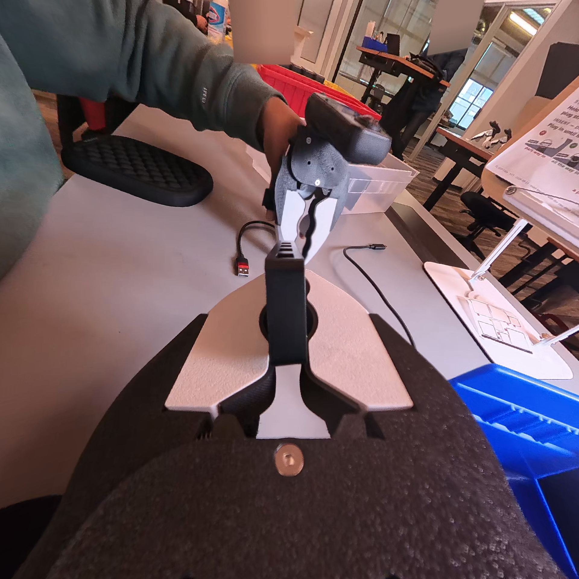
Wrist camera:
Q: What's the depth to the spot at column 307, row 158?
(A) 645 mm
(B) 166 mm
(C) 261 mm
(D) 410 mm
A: C
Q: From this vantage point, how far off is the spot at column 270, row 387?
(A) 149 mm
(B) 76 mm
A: B
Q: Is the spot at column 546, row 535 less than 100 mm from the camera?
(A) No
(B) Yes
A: A
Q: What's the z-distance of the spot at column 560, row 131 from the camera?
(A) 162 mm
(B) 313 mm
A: B
